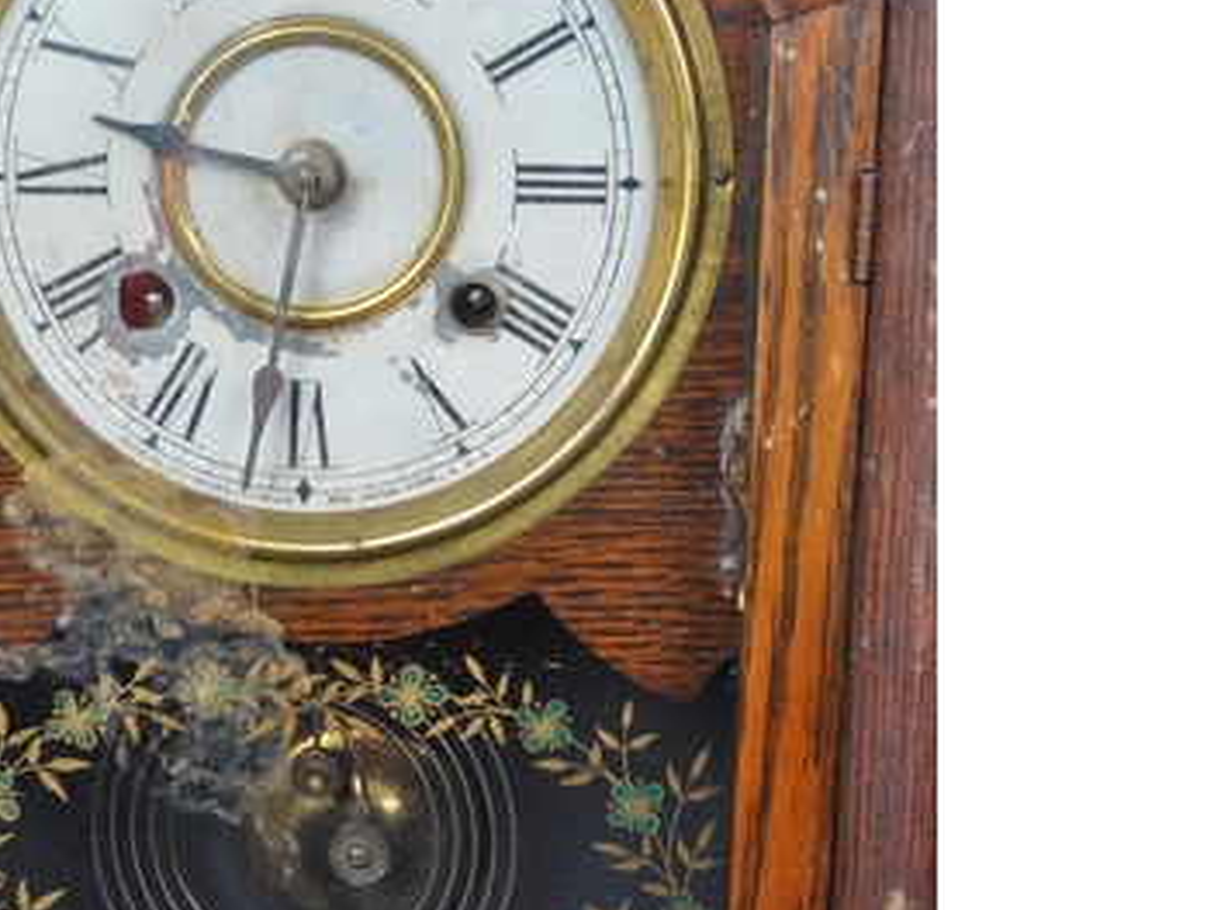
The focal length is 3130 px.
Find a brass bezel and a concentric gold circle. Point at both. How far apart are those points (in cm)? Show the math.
Brass bezel: pixel (250, 527), depth ~ 69.8 cm
Concentric gold circle: pixel (444, 181), depth ~ 68.4 cm
Gap in the image plane ~ 8.7 cm
Depth gap = 69.8 - 68.4 = 1.4 cm
Straight-line distance = sqrt(gap in the image plane**2 + depth gap**2) = sqrt(8.7**2 + 1.4**2) = 8.8 cm
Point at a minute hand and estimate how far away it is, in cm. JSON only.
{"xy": [274, 344], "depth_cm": 68.6}
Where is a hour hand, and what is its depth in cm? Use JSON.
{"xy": [185, 147], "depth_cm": 68.2}
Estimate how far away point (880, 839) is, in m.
0.698
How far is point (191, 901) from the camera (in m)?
0.718
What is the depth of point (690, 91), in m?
0.677
